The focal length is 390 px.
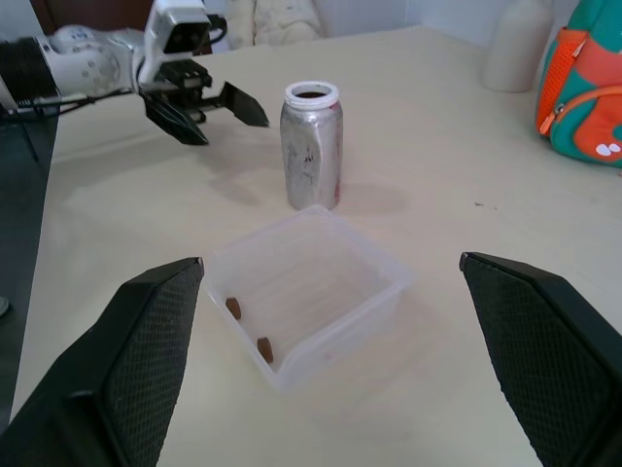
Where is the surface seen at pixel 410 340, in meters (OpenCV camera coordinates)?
(0.071, 0.073, 0.257)

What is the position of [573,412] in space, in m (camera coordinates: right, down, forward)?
(0.044, 0.030, 0.062)

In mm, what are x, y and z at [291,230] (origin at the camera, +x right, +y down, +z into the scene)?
(-12, -1, 327)

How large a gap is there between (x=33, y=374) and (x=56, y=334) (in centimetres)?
3.1

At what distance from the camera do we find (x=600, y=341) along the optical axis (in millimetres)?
60

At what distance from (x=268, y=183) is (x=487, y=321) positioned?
335 mm

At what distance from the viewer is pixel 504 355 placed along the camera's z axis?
0.270 ft

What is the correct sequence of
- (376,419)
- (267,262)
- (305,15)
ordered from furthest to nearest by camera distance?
(305,15)
(267,262)
(376,419)

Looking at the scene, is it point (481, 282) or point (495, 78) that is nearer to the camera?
point (481, 282)

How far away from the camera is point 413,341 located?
256 mm

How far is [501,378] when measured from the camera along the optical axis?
0.278 feet

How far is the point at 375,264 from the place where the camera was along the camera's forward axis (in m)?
0.301

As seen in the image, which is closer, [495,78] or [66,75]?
[66,75]

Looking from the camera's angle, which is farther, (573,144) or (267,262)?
(573,144)

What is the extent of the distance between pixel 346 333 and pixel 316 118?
16.8 centimetres

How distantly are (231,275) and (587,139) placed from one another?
39.2 centimetres

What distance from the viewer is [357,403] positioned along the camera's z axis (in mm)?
224

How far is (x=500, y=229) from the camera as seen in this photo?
0.345 m

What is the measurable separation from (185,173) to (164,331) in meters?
0.371

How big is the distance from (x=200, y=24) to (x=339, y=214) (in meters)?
0.203

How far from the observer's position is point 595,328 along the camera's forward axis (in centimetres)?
6.3

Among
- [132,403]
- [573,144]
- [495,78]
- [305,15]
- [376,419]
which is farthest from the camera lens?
[305,15]

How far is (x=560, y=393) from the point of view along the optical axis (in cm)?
6.5
